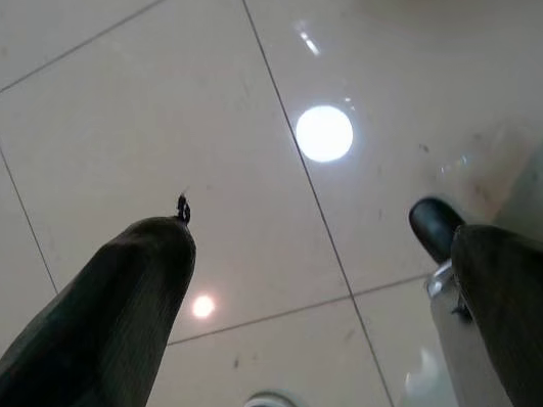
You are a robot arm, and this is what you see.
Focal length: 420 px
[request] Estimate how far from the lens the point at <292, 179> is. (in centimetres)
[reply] 68.5cm
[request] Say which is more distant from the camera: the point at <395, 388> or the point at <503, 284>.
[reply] the point at <395, 388>
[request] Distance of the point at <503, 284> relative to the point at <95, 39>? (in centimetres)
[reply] 86.4cm
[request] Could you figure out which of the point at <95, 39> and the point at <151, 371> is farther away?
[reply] the point at <95, 39>
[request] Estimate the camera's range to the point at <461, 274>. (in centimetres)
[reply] 9.3cm
